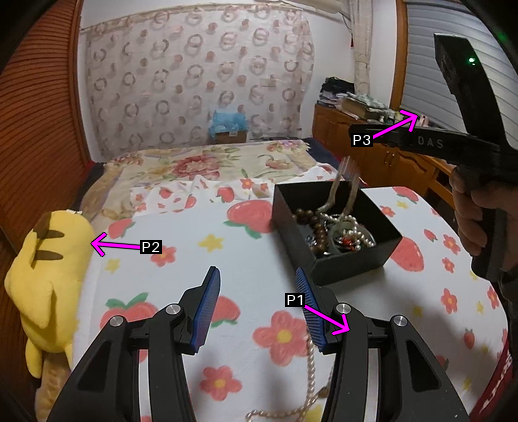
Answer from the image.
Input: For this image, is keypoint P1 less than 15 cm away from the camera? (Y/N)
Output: Y.
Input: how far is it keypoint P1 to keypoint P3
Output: A string stretched from keypoint P1 to keypoint P3 would measure 209.1 cm.
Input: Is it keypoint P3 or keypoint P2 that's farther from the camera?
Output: Depth comparison of keypoint P3 and keypoint P2: the farther is keypoint P3.
